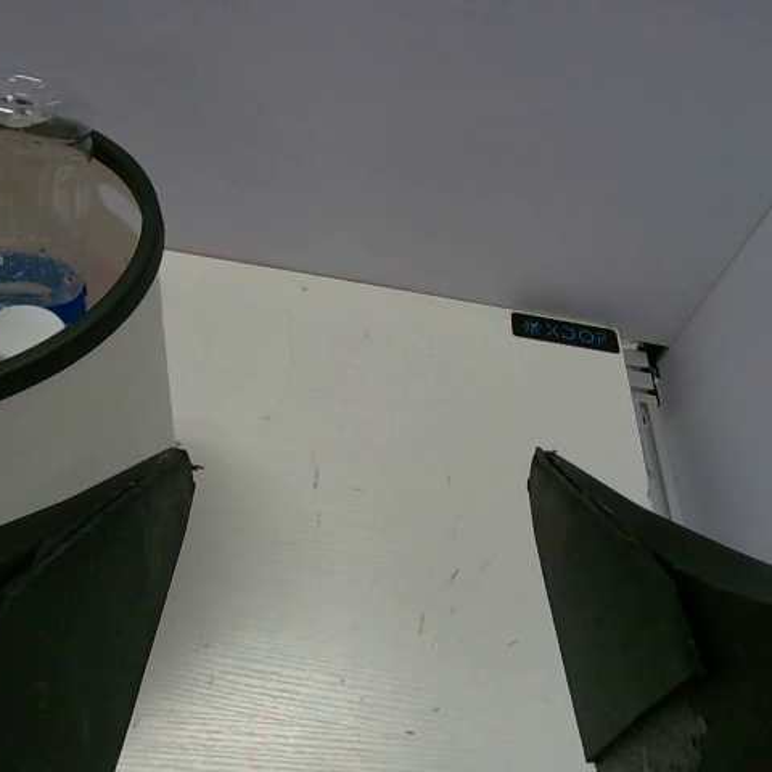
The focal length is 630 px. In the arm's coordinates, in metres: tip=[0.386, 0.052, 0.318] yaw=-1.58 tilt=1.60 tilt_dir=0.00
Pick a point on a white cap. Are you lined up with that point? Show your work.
White cap: at (16, 328)
Where the gripper would land if lowered vertically: (310, 747)
Offset right in the image: about -0.137 m
Offset up in the image: about 0.098 m
Image right, in the arm's axes = (cos(yaw), sin(yaw)) = (cos(-1.58), sin(-1.58)) = (-0.009, -1.000)
Image up, in the arm's axes = (-sin(yaw), cos(yaw)) = (1.000, -0.009)
Move = offset right * image right + offset up * image up = -0.137 * (-0.009, -1.000) + 0.098 * (1.000, -0.009) = (0.099, 0.136) m
New position = tip + move = (0.386, 0.052) + (0.099, 0.136) = (0.485, 0.188) m
Length of the move = sqrt(0.099^2 + 0.136^2) = 0.168 m
Lined up (within 0.02 m)? 0.168 >= 0.02, so no
